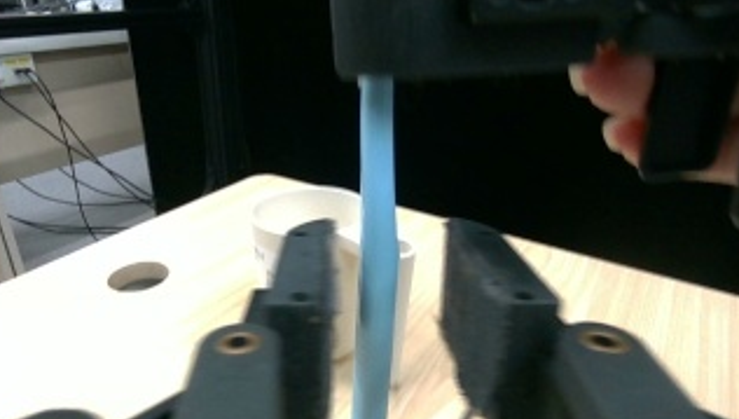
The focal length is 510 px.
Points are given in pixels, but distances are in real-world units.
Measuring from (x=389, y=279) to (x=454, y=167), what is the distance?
3.090ft

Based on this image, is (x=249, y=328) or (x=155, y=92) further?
(x=155, y=92)

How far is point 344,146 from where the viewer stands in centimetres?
118.7

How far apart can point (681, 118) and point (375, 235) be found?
0.091 m

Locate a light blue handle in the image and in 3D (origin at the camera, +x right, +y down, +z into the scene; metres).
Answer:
(375,296), at (0.001, 0.015, 0.090)

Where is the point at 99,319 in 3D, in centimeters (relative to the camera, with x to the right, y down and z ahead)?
(-19.8, 8.1, 36.0)

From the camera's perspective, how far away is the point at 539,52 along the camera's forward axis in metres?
0.074

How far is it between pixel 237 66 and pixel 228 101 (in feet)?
0.303

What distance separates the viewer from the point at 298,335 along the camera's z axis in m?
0.077

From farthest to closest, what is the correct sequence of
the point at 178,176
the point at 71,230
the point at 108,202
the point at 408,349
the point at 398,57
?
1. the point at 108,202
2. the point at 71,230
3. the point at 178,176
4. the point at 408,349
5. the point at 398,57

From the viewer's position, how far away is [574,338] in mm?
71

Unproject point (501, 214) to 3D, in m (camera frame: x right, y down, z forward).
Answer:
(0.250, 0.010, 0.980)

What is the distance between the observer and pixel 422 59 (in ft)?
0.236

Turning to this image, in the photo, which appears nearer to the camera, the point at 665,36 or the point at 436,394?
the point at 665,36

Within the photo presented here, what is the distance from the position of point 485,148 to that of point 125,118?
1232 millimetres

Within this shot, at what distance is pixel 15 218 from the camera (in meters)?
1.802

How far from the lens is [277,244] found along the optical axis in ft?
0.940

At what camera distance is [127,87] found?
5.308ft
